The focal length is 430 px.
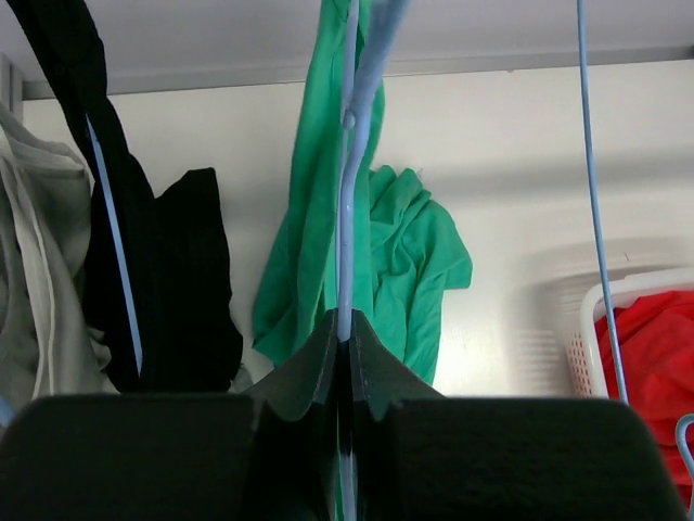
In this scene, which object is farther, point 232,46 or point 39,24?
point 232,46

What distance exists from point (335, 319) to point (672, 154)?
0.70m

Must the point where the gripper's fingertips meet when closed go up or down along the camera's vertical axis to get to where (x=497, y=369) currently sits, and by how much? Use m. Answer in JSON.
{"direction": "down", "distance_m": 0.111}

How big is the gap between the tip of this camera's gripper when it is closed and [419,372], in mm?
375

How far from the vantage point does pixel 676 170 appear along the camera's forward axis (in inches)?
24.02

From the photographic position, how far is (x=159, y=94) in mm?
549

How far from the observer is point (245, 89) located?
1.844 feet

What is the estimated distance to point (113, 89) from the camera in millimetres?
547

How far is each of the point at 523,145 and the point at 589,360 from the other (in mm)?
305

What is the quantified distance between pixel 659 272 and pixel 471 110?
31.1cm

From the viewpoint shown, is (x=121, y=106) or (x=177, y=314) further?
(x=121, y=106)

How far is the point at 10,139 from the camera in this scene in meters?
0.27

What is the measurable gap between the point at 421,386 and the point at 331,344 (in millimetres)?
32

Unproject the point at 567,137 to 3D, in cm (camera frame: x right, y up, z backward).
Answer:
(31.0, 18.4, -60.0)

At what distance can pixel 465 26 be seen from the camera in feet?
1.82

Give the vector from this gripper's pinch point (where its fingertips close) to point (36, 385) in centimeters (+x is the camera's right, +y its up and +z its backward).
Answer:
(-19.2, -5.6, -11.0)

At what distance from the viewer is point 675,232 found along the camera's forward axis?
59.3 centimetres

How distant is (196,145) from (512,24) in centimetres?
44.7

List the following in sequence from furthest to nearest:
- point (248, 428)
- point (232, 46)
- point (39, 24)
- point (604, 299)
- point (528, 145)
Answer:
point (528, 145), point (232, 46), point (604, 299), point (39, 24), point (248, 428)

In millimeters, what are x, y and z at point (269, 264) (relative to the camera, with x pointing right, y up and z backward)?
(-96, 3, -513)

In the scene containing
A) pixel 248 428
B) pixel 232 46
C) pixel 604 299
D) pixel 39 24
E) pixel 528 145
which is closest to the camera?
pixel 248 428

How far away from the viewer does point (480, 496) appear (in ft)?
0.10

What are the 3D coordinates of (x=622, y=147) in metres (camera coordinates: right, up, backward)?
(0.395, 0.173, -0.608)

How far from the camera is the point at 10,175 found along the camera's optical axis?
25.9cm

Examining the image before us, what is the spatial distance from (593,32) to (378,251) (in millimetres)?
458

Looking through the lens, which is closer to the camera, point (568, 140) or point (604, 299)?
point (604, 299)

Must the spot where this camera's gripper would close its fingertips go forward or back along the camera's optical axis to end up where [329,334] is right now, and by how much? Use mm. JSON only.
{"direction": "back", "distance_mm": 35}
